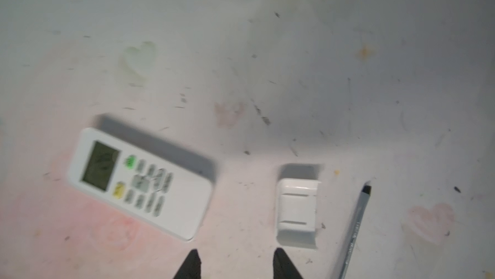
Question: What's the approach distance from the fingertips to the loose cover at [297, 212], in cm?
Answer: Looks like 6.5 centimetres.

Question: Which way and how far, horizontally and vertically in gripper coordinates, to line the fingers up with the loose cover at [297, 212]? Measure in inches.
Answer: Move the gripper 2.3 inches to the right and 1.3 inches down.

